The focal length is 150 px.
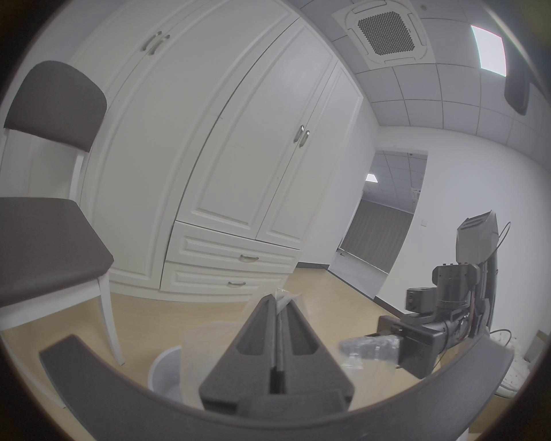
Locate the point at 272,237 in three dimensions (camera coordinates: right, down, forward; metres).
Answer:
(-0.014, 0.088, 0.834)

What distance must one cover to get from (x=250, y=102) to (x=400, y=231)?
718.8 centimetres

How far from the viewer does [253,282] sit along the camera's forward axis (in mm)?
864

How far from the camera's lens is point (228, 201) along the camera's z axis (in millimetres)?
629

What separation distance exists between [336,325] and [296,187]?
1.087 metres

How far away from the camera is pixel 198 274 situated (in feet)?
2.133

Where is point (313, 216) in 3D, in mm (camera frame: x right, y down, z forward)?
(252, -29, 972)

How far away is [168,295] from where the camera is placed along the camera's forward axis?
0.593m

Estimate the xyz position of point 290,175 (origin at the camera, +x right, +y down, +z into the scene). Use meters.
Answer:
(0.079, -0.240, 0.766)

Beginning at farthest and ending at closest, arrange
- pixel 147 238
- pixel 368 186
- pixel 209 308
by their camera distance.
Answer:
pixel 368 186
pixel 209 308
pixel 147 238

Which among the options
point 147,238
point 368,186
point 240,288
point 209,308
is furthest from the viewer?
point 368,186

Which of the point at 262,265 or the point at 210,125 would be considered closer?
the point at 210,125

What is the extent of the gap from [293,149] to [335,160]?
376mm

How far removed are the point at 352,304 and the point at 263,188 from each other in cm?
164.0

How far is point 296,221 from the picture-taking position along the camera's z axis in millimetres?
900

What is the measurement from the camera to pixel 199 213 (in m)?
0.573

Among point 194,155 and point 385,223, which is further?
point 385,223

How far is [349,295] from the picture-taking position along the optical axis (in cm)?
166.6

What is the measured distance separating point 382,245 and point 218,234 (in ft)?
22.848

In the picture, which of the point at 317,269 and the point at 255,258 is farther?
the point at 317,269

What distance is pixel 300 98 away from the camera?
2.077ft

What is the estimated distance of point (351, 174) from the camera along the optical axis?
2.040 meters

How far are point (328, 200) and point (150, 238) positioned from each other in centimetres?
187.1
